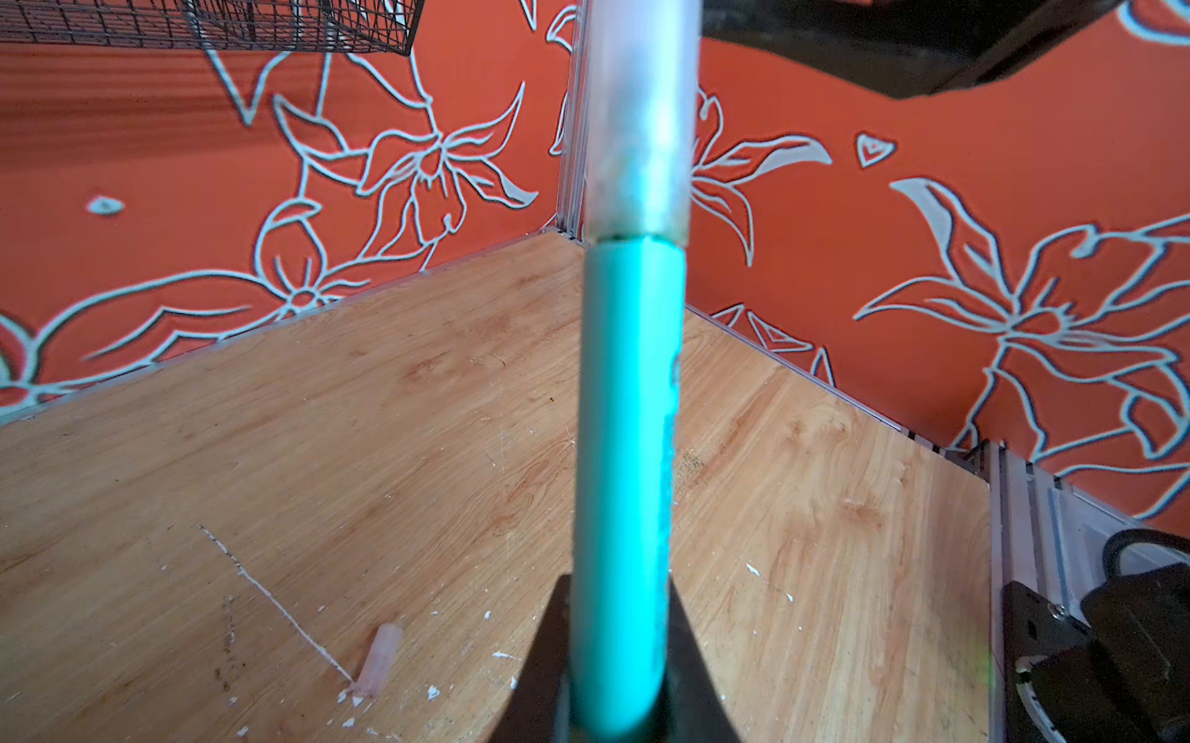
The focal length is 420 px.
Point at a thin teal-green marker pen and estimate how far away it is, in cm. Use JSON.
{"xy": [642, 37], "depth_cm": 5.3}
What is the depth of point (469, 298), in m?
0.57
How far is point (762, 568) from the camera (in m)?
0.36
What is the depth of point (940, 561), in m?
0.40
